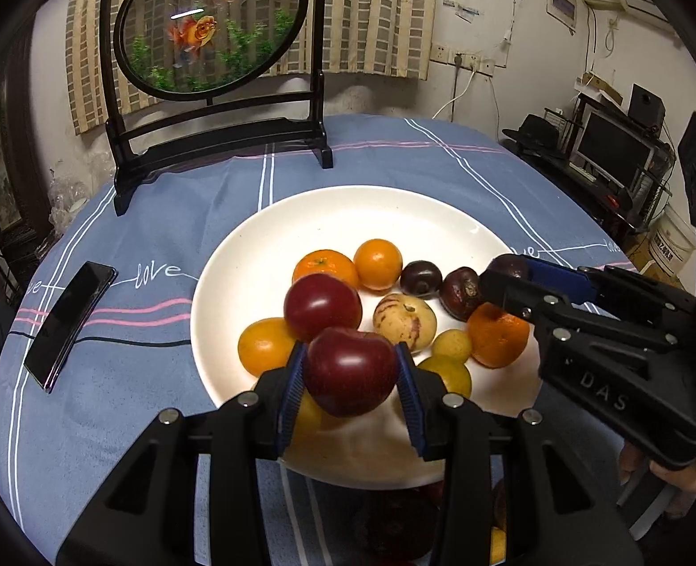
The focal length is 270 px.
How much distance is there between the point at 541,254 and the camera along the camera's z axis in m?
0.25

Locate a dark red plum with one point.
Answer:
[350, 372]

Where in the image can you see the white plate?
(350, 210)

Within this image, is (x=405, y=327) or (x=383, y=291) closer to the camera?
(x=405, y=327)

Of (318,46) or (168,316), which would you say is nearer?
(168,316)

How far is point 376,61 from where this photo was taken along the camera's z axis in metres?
0.68

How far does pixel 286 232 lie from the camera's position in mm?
240

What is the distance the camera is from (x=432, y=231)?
0.828 feet

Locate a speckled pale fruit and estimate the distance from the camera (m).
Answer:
(405, 323), 0.156 m

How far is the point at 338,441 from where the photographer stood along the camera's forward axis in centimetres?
13.2

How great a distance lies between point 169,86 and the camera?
0.26 m

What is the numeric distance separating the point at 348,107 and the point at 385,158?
0.73 metres

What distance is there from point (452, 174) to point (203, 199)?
347mm

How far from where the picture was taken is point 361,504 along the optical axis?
113 mm

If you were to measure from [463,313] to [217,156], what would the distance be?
1.479 ft

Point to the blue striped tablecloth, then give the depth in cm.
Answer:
(394, 161), 38.3 cm

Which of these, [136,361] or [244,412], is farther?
[136,361]

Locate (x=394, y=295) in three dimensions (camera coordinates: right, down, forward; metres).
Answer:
(0.029, 0.008, 0.174)

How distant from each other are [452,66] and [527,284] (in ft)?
3.98

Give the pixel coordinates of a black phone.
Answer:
[70,325]

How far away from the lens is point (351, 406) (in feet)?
0.31

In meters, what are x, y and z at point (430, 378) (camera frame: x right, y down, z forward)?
(0.029, 0.034, 0.090)
